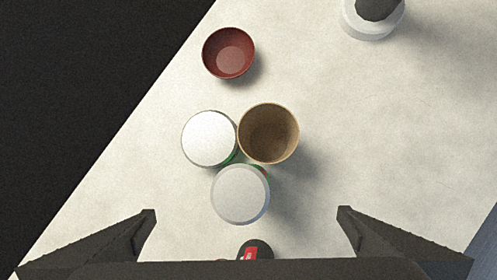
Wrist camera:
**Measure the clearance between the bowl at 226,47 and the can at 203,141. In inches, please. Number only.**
2

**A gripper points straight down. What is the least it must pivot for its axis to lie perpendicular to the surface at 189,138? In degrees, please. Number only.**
0

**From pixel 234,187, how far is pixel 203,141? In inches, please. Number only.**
5

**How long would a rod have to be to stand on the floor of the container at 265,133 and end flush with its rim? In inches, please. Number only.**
4

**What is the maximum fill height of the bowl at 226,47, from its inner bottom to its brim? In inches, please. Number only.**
1

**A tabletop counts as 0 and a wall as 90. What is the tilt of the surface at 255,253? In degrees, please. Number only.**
90

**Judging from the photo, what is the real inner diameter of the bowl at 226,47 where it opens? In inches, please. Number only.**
3

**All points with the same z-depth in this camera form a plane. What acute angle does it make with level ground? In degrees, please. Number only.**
9

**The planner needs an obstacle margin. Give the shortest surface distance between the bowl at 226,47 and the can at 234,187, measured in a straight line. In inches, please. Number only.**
5

